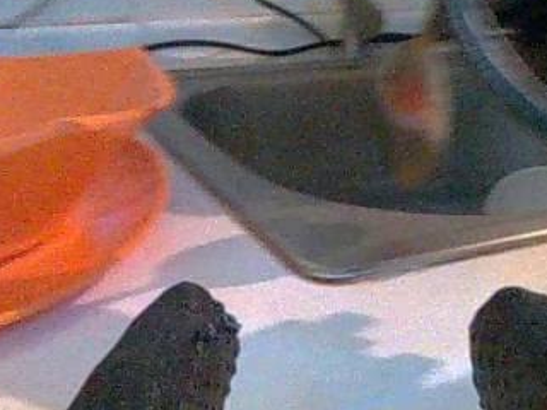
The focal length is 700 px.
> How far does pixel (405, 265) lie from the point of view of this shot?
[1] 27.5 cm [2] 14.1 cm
[1]
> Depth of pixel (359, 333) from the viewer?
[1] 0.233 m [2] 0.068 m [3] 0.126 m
[1]
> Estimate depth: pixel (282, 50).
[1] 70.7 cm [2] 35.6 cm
[1]
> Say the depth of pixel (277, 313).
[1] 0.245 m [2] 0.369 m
[1]
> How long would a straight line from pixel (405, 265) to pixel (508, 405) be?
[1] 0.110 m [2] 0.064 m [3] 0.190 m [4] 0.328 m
[3]
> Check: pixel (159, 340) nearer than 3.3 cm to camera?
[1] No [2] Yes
[1]
